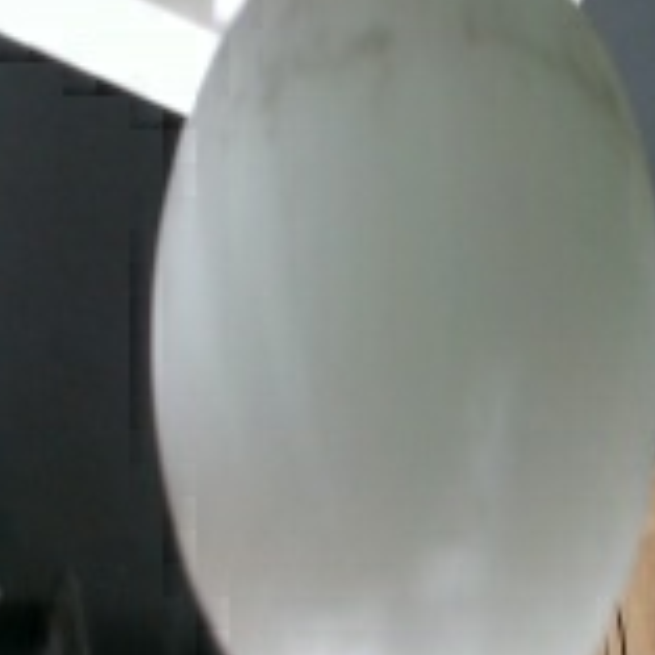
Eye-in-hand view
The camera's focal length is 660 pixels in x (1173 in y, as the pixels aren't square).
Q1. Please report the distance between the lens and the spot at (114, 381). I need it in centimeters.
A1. 31.2 cm

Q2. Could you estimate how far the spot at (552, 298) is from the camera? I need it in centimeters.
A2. 6.0 cm

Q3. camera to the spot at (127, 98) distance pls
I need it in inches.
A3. 9.3 in

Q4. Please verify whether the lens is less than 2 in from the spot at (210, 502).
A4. No

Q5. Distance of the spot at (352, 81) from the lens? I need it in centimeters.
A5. 6.1 cm

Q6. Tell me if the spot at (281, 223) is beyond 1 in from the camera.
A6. Yes

